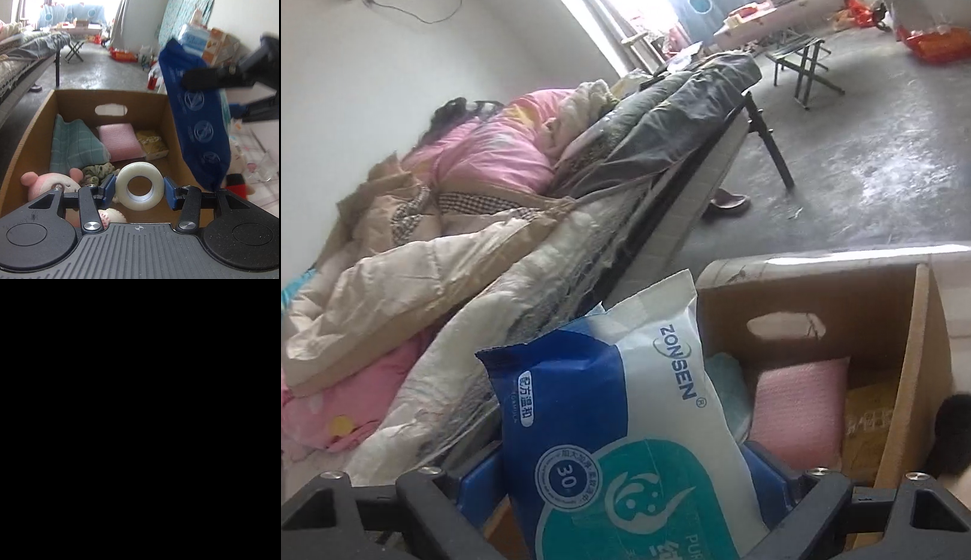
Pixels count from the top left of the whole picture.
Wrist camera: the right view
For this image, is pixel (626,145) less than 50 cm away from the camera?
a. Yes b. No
b
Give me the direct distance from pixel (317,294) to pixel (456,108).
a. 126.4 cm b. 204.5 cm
a
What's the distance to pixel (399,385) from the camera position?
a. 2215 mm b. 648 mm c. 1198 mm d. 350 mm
b
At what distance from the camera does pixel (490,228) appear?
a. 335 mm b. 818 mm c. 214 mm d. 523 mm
b
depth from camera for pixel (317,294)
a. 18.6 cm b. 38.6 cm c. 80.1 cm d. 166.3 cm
c
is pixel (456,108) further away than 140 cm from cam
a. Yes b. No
a
